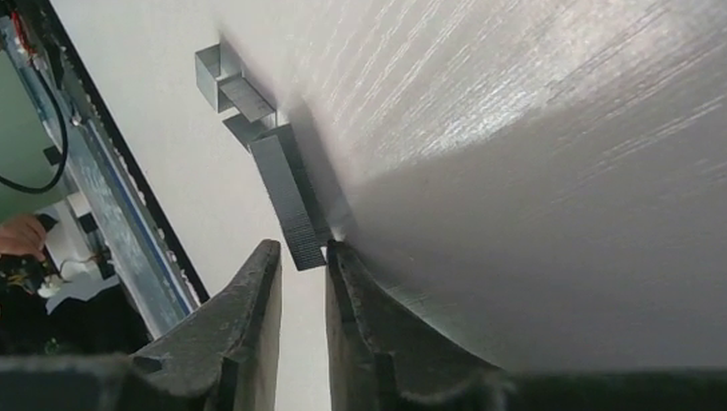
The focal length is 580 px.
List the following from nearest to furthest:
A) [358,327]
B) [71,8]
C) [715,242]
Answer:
1. [715,242]
2. [358,327]
3. [71,8]

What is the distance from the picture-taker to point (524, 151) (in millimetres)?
82

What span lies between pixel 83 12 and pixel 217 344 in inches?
10.54

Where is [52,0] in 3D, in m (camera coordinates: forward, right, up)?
(0.343, -0.198, 0.131)

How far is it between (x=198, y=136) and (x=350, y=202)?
0.10 meters

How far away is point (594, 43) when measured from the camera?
2.60 inches

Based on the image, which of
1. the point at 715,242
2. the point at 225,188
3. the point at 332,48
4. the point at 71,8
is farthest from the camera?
the point at 71,8

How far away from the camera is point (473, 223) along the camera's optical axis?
99 mm

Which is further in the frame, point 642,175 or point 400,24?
point 400,24

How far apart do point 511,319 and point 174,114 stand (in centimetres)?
16.8

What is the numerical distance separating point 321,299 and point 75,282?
1104 mm

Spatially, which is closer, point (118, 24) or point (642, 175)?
point (642, 175)

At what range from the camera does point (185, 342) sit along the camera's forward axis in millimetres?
81

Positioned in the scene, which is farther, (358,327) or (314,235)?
(314,235)

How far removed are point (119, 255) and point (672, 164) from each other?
782mm

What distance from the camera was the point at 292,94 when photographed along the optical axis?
0.13 m

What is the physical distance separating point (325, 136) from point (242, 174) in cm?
6.7

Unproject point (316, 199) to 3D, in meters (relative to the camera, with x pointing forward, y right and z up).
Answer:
(0.147, -0.013, 0.002)

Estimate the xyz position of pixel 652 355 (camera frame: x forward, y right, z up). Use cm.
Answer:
(8.1, 3.8, -2.0)

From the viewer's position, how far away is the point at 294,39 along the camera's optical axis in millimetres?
120

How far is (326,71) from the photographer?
0.378 ft

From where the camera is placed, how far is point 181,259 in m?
0.38

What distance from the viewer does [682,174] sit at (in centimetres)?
6.5
